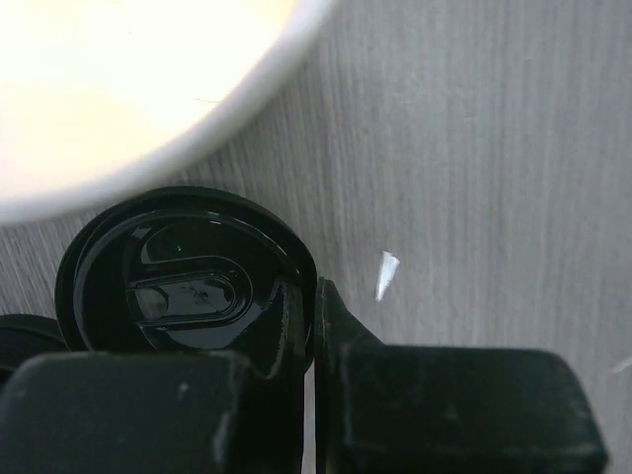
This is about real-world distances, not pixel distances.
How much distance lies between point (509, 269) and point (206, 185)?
124 mm

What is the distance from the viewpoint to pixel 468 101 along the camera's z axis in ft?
0.45

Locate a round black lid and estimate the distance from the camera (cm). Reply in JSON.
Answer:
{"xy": [183, 286], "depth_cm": 14.7}

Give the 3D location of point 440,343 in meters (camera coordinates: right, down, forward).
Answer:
(0.053, 0.045, 0.166)

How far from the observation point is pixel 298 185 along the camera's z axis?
0.15m

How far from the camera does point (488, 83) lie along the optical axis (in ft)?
0.44

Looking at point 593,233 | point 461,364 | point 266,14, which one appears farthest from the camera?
point 593,233

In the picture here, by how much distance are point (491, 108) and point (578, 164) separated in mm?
40

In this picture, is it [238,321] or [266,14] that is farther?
[238,321]

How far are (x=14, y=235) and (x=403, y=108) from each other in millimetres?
161

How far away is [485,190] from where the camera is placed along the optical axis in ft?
0.48

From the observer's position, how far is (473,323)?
0.535 ft

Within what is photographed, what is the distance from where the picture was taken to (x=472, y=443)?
0.097ft

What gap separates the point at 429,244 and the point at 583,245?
0.06m

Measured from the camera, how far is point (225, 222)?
0.14 metres

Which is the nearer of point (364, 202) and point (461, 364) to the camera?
point (461, 364)

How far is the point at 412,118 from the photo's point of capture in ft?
0.45

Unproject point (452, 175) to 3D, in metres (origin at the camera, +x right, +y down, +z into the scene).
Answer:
(0.051, -0.024, 0.144)
